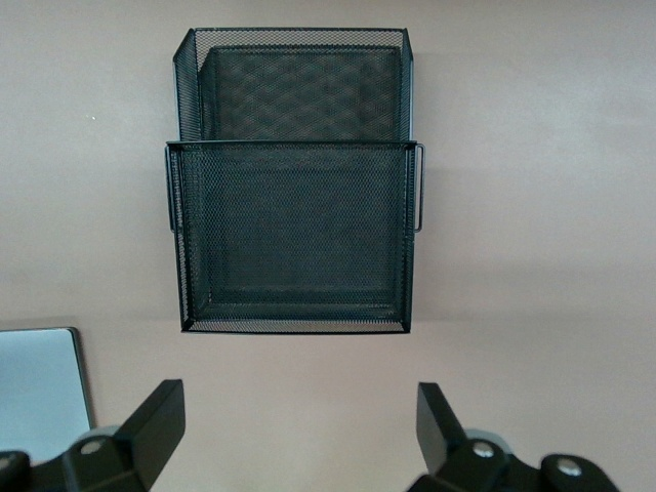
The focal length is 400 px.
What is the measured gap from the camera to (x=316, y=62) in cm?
51.2

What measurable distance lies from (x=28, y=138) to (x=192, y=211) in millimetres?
293

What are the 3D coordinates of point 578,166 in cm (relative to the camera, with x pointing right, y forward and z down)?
(33.8, 53.6, -11.0)

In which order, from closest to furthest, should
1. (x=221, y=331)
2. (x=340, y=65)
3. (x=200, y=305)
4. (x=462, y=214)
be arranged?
1. (x=221, y=331)
2. (x=200, y=305)
3. (x=340, y=65)
4. (x=462, y=214)

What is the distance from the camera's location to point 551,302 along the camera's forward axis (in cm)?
56.9

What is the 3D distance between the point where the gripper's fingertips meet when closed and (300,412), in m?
0.483

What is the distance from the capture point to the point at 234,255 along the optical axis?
1.812ft

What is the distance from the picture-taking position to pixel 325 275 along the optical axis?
554mm

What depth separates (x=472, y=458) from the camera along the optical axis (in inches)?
4.00

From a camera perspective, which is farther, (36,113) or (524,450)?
(524,450)

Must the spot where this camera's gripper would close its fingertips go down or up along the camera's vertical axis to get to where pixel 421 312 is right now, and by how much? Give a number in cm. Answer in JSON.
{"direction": "down", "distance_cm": 3.4}

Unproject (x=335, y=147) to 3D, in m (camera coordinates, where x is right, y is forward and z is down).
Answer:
(0.005, 0.400, -0.101)

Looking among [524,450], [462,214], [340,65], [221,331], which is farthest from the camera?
[524,450]

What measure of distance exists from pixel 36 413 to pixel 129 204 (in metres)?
0.364

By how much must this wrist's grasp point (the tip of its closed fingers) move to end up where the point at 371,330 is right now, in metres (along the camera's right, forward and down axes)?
(0.054, 0.260, 0.029)

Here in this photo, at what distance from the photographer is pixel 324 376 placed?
0.595 m

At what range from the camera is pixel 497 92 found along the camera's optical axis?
0.520m

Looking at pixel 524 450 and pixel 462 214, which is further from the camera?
pixel 524 450

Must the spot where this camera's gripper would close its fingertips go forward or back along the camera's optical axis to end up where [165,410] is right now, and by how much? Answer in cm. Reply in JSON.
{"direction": "back", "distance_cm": 3.1}

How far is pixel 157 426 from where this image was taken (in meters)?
0.126

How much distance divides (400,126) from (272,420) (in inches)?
18.55

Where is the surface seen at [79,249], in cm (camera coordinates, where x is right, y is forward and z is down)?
(-36.1, 56.5, 0.3)

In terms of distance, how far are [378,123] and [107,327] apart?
1.611 ft

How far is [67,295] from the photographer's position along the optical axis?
0.578m

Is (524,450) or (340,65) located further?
(524,450)

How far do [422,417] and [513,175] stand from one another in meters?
0.480

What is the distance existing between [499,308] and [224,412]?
0.441 metres
